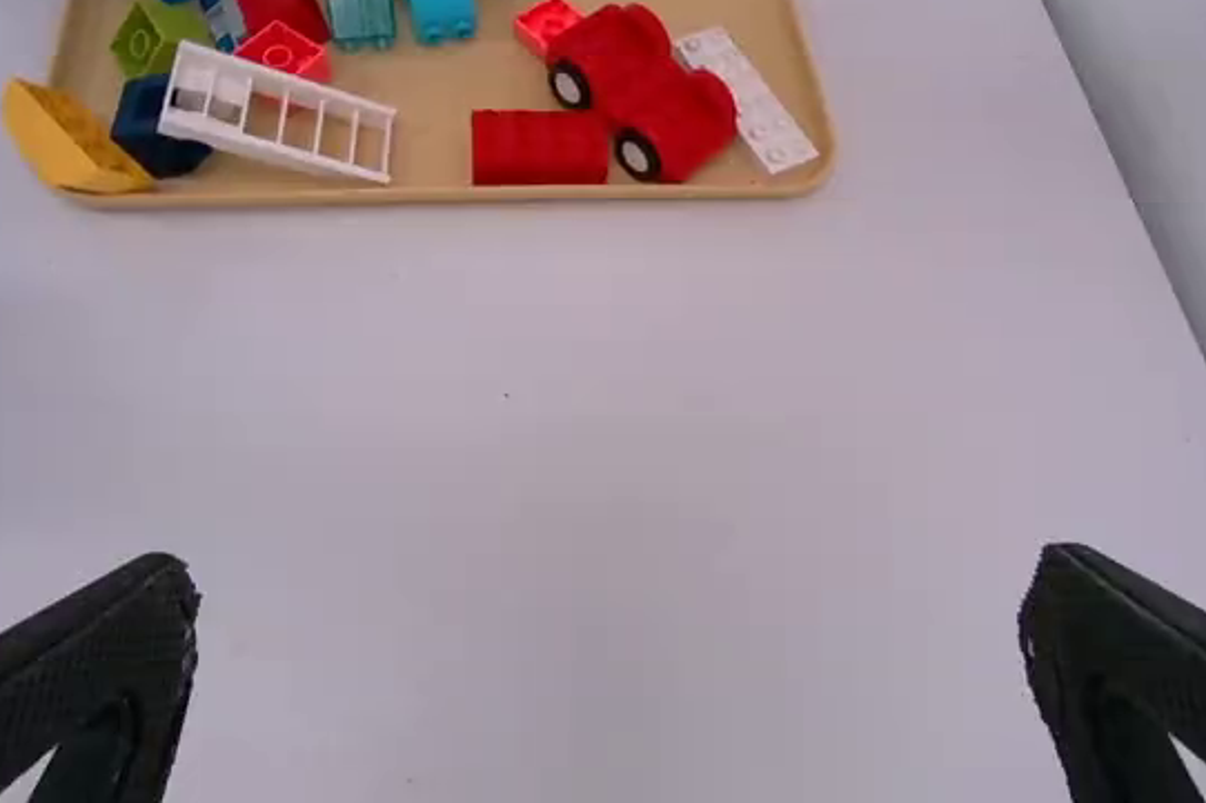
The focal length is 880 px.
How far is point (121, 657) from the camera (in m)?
0.081
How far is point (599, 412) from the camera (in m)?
0.371
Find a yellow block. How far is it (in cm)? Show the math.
Location: (76, 141)
Edges: (8, 82), (112, 195)
Size in pixels = √((112 − 8)² + (195 − 82)²) = 154 px
Actual size ≈ 6.3 cm
Distance = focal length × actual size ÷ size in pixels = 880 × 6.3 ÷ 154 = 36.0 cm
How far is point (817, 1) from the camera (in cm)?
52.2
